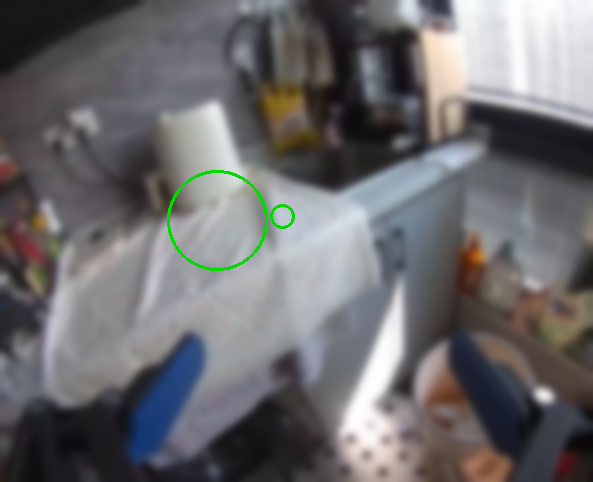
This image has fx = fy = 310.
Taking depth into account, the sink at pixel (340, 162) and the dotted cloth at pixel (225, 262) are 58.6 cm apart.
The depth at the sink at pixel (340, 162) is 97.5 cm.
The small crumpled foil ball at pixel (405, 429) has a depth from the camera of 94.8 cm.
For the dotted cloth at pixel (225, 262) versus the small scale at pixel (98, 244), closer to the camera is the dotted cloth.
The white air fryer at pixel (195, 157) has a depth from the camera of 70.6 cm.
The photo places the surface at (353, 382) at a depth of 88.3 cm.
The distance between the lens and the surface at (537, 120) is 59.3 cm.
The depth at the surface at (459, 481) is 50.7 cm.
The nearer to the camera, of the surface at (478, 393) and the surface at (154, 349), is the surface at (478, 393).
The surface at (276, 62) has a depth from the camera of 88.1 cm.
